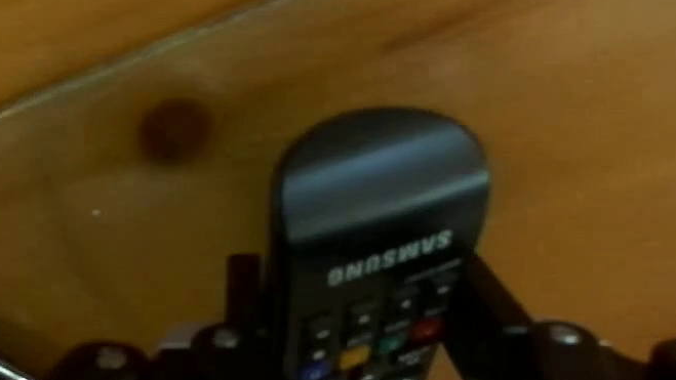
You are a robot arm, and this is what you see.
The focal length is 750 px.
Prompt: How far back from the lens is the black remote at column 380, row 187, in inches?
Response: 5.3 in.

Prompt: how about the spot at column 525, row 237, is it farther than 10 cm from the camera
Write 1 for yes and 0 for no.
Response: 1

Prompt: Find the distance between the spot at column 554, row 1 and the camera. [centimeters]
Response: 15.8 cm.

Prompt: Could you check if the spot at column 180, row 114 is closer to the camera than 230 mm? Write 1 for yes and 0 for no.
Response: 1

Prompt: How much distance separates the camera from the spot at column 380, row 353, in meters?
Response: 0.165 m.

